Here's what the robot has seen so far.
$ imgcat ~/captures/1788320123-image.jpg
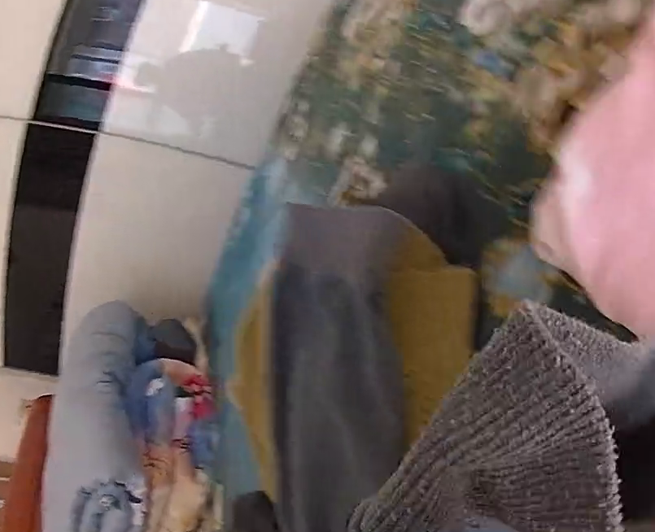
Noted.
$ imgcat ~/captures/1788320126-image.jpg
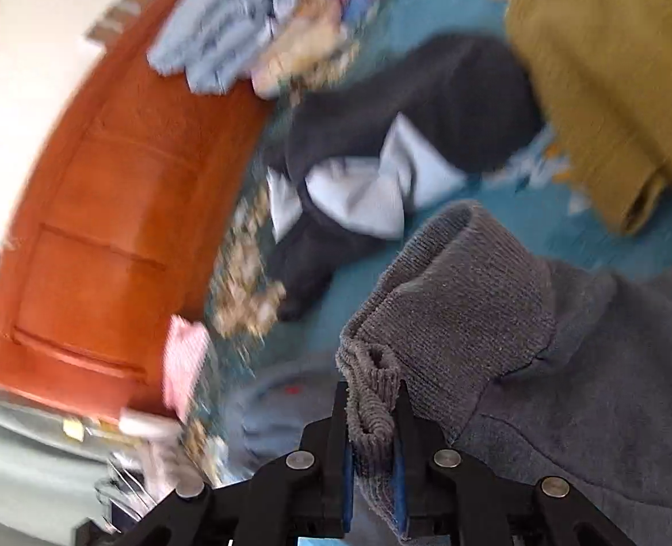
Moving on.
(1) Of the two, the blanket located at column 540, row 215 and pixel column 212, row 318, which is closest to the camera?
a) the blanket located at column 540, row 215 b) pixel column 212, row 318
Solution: a
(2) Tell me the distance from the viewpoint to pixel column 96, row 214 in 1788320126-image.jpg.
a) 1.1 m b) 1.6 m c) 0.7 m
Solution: c
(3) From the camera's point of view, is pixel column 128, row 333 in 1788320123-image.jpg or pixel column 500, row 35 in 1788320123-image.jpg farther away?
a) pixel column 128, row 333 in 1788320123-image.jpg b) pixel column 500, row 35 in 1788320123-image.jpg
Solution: a
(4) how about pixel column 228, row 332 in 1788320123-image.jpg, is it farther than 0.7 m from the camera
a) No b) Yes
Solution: b
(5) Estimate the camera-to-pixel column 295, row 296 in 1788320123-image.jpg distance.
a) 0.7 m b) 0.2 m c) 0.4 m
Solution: c
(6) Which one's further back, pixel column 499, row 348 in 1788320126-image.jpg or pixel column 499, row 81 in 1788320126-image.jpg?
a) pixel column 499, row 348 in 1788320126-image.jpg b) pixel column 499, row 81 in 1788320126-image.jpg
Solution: b
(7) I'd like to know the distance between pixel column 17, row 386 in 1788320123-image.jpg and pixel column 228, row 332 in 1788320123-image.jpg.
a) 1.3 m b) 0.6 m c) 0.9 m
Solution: a
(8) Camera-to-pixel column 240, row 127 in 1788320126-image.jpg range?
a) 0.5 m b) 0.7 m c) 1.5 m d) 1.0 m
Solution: d
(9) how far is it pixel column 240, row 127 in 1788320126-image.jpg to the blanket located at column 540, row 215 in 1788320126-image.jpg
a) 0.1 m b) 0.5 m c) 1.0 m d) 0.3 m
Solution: c
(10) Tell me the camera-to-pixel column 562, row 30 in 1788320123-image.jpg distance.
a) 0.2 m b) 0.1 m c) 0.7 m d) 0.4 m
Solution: d
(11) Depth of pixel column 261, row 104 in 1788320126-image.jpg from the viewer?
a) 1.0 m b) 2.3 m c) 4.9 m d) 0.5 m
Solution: a
